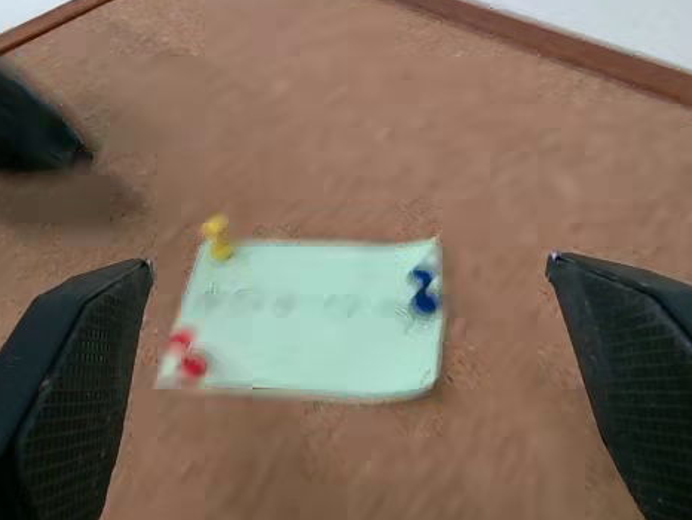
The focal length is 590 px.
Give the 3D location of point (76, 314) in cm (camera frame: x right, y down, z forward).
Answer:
(-3.4, 0.7, 7.2)

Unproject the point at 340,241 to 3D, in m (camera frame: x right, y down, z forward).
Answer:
(-0.002, -0.006, 0.183)

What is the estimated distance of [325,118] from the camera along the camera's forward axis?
222mm

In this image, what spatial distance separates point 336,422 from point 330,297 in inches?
1.44

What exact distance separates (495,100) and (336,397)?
0.427 feet

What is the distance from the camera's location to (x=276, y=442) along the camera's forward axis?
14.6 cm

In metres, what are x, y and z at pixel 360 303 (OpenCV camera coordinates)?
(0.004, 0.012, 0.167)

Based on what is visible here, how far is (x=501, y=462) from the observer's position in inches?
5.47

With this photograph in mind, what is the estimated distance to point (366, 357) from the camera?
15.7cm

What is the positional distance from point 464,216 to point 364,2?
0.471 feet

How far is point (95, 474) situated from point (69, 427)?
0.036 feet

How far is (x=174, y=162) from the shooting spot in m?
0.21

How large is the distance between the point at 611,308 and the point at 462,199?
4.10 inches

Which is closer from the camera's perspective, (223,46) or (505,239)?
(505,239)

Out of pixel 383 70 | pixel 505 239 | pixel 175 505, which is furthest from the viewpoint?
pixel 383 70

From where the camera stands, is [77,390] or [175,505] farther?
[175,505]

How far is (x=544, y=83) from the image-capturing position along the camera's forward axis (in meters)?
0.22

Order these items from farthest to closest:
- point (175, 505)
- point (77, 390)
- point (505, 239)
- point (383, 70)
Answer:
point (383, 70), point (505, 239), point (175, 505), point (77, 390)

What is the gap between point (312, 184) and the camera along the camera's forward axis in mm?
200

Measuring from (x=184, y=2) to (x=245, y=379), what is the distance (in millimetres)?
223

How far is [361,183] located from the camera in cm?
19.9

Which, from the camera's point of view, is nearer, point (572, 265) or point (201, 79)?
point (572, 265)

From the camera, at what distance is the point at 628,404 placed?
85 mm
